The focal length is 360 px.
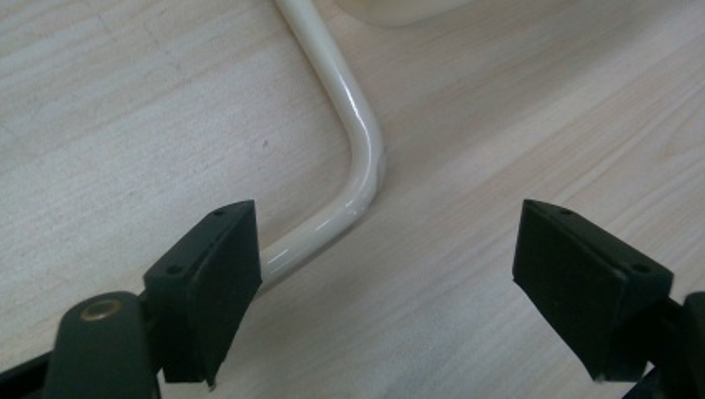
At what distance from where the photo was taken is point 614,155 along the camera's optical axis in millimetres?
157

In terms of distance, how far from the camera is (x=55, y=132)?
110 millimetres

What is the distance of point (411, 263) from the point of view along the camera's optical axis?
133 mm

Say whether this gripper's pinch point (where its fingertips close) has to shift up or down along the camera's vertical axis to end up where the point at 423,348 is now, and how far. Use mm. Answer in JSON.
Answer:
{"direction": "down", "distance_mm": 47}

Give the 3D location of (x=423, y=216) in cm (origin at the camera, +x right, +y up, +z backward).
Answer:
(2.6, -0.6, -13.5)

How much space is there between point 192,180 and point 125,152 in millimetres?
22

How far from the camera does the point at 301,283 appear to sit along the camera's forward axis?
0.405 feet

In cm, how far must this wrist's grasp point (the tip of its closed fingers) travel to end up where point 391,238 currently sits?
2.0

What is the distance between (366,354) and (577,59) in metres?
0.151

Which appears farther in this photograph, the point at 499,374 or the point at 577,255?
the point at 499,374

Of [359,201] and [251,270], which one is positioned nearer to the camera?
[251,270]

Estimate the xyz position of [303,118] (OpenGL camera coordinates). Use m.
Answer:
(-0.017, 0.028, -0.127)

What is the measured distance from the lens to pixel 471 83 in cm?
14.3

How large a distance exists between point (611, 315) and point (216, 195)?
0.109 m

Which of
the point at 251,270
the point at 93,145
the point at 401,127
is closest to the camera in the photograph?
the point at 251,270

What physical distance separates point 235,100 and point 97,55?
4.4cm

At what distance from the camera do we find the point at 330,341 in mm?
124

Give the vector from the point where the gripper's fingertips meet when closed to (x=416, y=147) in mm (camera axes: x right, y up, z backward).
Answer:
(14, 27, -22)

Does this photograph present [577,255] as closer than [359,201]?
Yes

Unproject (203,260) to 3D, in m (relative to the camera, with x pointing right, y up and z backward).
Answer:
(-0.029, -0.012, -0.070)

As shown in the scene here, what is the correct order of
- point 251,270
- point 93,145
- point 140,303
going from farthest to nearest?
point 93,145
point 251,270
point 140,303

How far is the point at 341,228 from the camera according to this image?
0.127m

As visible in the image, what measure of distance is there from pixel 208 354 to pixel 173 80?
0.296 ft

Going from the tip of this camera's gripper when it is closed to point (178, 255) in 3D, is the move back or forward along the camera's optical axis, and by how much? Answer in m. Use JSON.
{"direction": "back", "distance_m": 0.043}

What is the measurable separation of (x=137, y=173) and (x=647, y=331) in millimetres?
135

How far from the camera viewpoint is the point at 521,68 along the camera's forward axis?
0.148 metres

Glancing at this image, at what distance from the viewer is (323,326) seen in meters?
0.124
